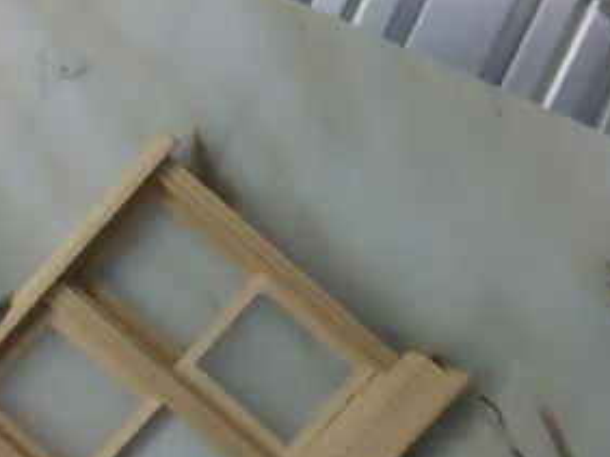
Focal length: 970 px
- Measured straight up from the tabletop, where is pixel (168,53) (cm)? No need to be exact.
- 0 centimetres
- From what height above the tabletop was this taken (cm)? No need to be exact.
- 38 centimetres
